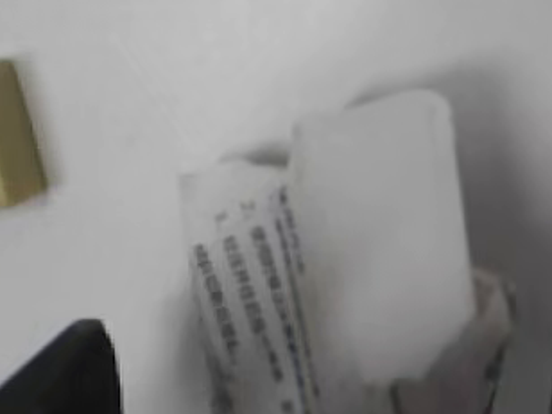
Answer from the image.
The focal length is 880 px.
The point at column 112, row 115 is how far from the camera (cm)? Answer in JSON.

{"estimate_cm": 13.4}

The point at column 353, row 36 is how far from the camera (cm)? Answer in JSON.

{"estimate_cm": 12.1}

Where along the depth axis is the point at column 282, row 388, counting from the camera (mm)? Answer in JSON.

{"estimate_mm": 125}

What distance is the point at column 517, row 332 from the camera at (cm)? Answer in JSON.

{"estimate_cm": 12.8}

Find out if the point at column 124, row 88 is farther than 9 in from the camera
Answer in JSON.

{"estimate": false}

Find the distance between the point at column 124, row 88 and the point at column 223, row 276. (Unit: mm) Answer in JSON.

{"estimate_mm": 32}

